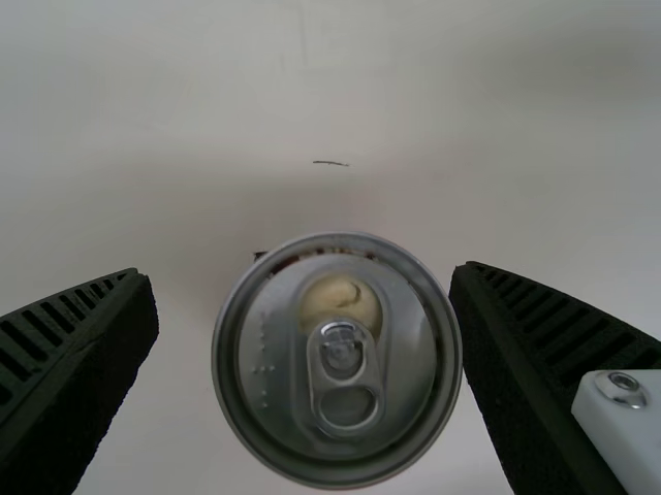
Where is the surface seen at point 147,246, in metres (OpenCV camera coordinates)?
(-0.106, 0.003, 0.232)

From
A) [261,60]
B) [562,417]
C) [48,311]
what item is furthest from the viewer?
[261,60]

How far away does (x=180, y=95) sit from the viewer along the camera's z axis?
25.4 centimetres

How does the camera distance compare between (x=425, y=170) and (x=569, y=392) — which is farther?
(x=425, y=170)

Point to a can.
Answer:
(336,361)

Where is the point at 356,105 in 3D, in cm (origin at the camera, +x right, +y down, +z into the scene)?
(1.7, -9.0, 26.6)

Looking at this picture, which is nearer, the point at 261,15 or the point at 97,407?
the point at 97,407

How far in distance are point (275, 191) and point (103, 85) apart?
12.7 centimetres

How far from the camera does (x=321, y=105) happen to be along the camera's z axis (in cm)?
26.3

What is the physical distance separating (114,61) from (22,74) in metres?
0.054

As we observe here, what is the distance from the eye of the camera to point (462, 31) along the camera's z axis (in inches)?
11.35

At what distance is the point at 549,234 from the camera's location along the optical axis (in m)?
0.261

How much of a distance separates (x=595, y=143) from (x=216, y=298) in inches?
10.84

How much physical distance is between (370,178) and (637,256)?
0.186m

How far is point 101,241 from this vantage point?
23.0cm

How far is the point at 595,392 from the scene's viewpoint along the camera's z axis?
0.065 meters

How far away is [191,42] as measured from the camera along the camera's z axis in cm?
26.3

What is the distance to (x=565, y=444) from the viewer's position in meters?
0.062
